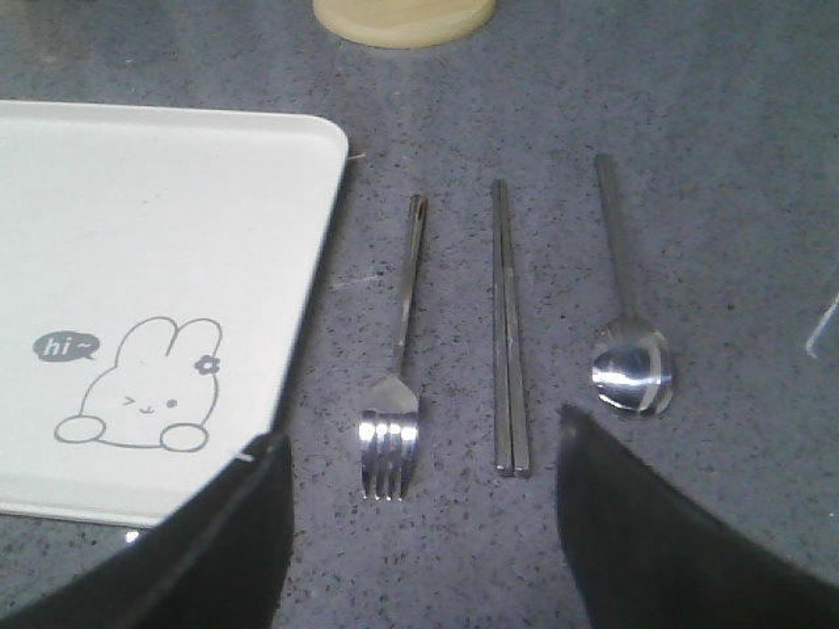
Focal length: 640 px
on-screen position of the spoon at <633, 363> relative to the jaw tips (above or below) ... Above.
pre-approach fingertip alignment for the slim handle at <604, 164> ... 11.0 cm to the right; 0.9 cm up.
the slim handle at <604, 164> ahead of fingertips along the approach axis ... 30.1 cm.
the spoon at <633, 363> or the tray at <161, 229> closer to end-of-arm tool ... The spoon.
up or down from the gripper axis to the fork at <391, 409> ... Down.
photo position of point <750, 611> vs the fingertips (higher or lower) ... Lower.
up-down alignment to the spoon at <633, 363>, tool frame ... 6.2 cm down.
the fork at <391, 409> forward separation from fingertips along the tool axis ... 15.1 cm.
